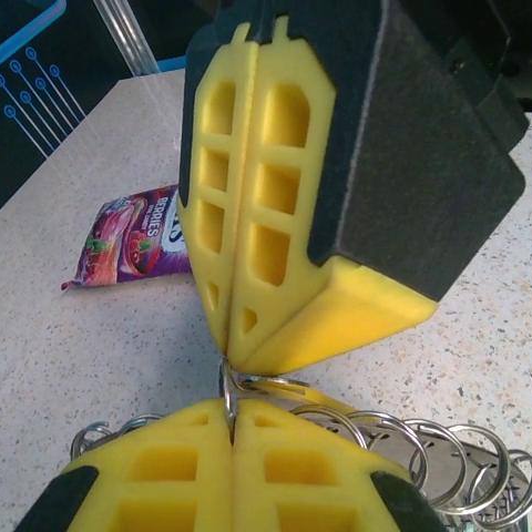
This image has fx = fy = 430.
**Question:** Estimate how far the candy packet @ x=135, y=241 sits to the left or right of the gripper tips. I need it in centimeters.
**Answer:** Probably 9.3 centimeters to the left.

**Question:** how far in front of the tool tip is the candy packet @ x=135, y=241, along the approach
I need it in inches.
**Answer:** Close to 11.8 inches.

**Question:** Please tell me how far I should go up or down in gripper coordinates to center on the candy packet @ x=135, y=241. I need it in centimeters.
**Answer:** Shift 9.0 centimeters down.

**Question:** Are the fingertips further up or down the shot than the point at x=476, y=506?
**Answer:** The fingertips are further up in the shot.

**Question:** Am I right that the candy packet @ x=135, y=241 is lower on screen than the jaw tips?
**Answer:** No.

